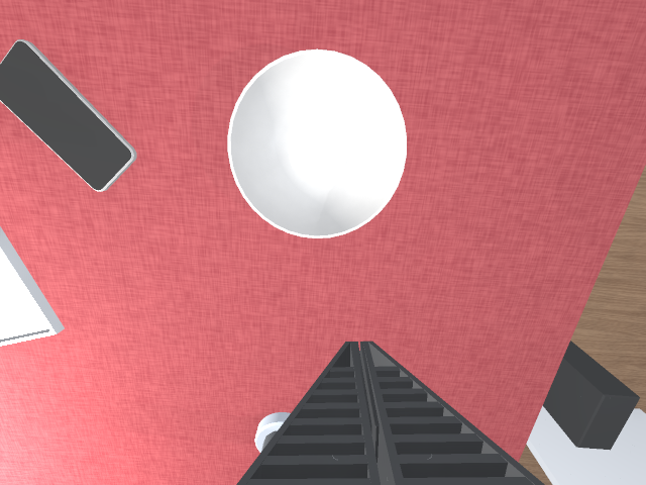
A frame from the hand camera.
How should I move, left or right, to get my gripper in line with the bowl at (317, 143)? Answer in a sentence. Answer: The side of the gripper that the bowl is on is the left.
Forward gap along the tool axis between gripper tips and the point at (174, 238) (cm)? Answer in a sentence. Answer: The point at (174, 238) lies ahead of the gripper tips, along the gripper axis, by 26.3cm.
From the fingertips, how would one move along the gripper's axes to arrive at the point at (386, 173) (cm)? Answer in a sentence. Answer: Expressed in the hand's own frame, the displacement to the point at (386, 173) is 5.1cm right, 4.7cm up and 22.4cm forward.
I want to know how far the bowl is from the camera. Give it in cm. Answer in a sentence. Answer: Relative to the camera, the bowl sits at a depth of 32.0cm.
